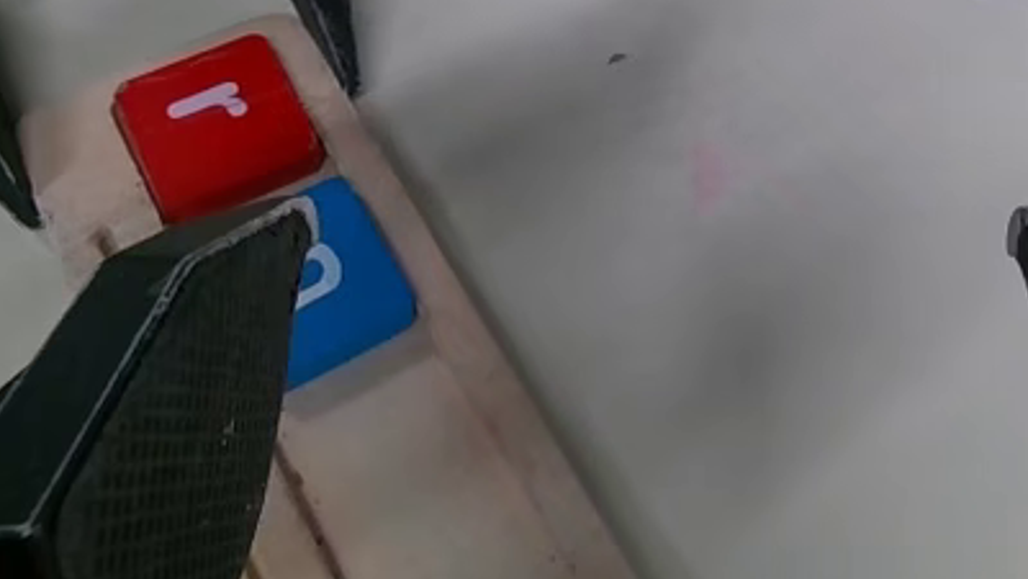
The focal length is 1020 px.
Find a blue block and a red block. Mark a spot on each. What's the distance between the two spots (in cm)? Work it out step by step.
Blue block: pixel (353, 304), depth ≈ 18.6 cm
Red block: pixel (217, 124), depth ≈ 19.8 cm
Gap in the image plane ≈ 4.5 cm
Depth gap = 19.8 − 18.6 = 1.2 cm
Total distance = √(gap in the image plane² + depth gap²) = √(4.5² + 1.2²) = 4.7 cm
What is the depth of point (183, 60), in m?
0.205
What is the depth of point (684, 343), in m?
0.201
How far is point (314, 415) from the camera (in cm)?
18.2
